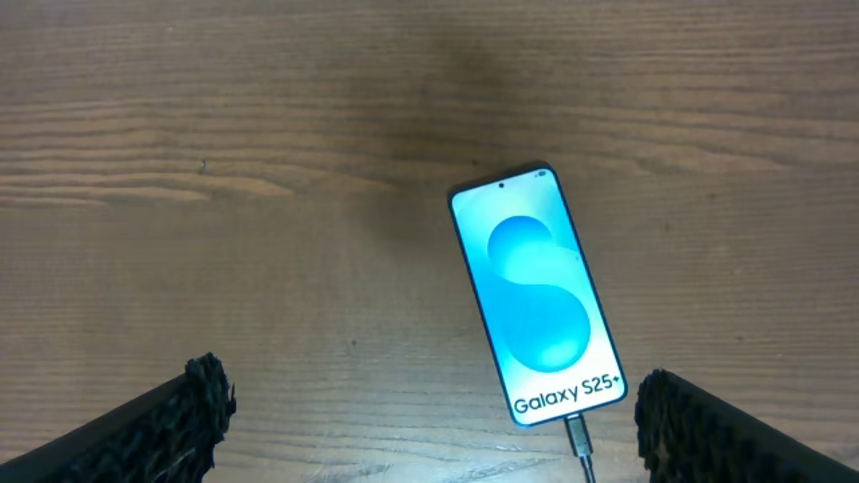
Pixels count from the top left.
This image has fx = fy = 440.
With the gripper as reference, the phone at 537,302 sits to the right.
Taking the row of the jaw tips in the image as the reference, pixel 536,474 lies below it.
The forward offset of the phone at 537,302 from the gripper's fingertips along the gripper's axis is 16.4cm.
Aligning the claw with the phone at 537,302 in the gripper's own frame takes 6.7cm to the right and 8.6cm down.
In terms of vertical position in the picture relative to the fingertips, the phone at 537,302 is further up.
